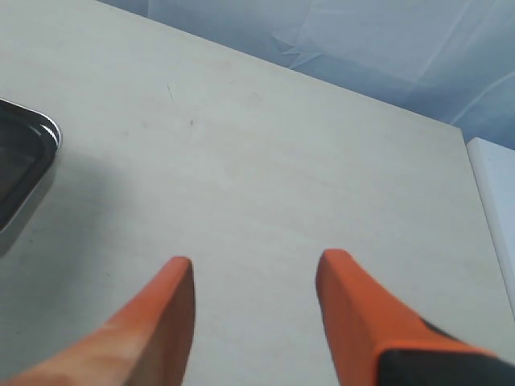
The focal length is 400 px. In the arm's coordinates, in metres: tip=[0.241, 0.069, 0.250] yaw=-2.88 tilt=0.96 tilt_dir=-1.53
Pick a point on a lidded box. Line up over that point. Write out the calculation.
Lidded box: at (24, 161)
Spot straight below the gripper: (151, 381)
Error right in the picture ≈ -0.157 m
Error up in the picture ≈ 0.196 m
Picture right, in the arm's axes = (cos(yaw), sin(yaw)) = (cos(-2.88), sin(-2.88)) = (-0.966, -0.259)
Picture up, in the arm's axes = (-sin(yaw), cos(yaw)) = (0.259, -0.966)
Move = error right × picture right + error up × picture up = -0.157 × (-0.966, -0.259) + 0.196 × (0.259, -0.966) = (0.202, -0.149) m
Target = tip + move = (0.241, 0.069) + (0.202, -0.149) = (0.443, -0.080) m
Distance to move = √(0.202² + (-0.149)²) = 0.251 m
Lined up already (within 0.02 m)? 0.251 ≥ 0.02, so no
